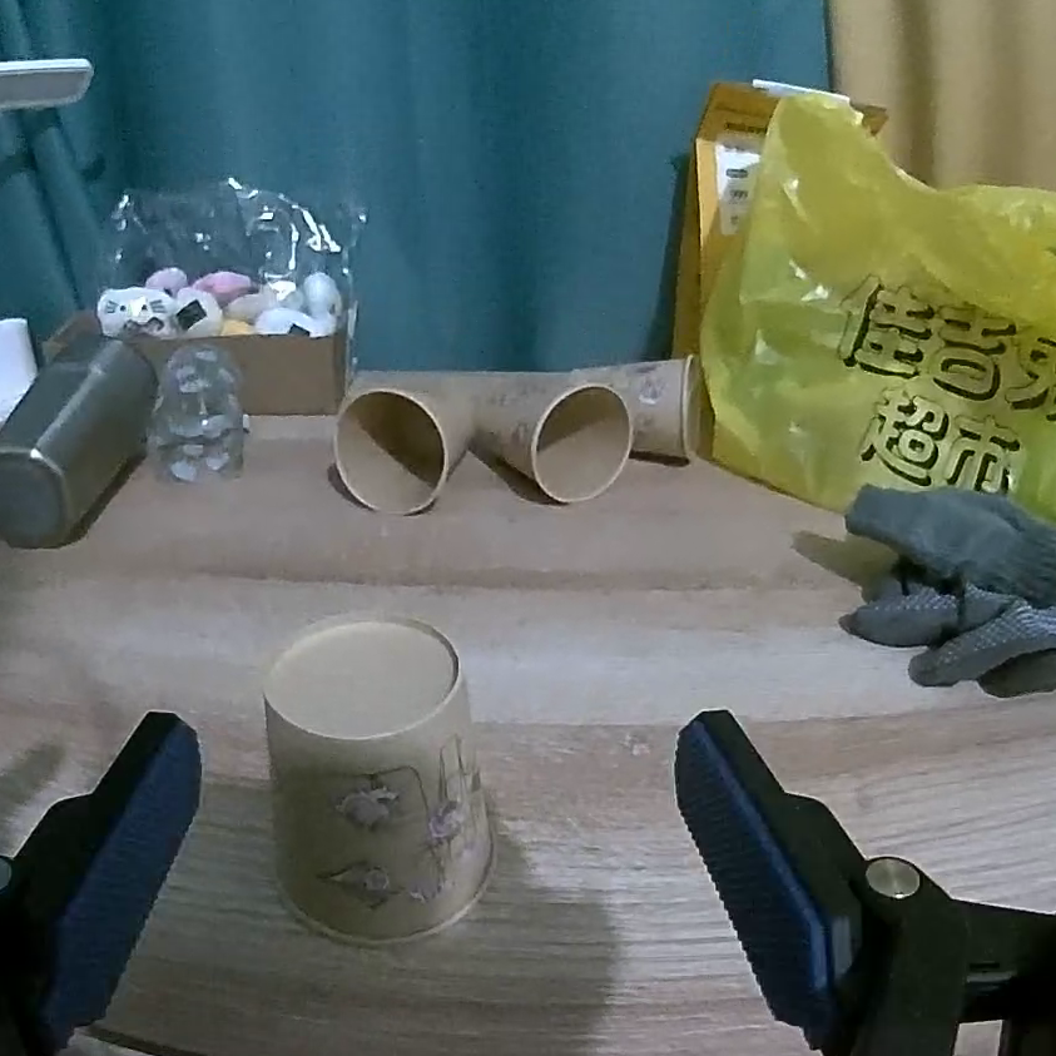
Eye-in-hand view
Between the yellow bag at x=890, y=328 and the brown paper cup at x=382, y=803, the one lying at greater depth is the yellow bag.
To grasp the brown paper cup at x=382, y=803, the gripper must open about 55 mm.
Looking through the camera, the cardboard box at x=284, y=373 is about 570 mm away.
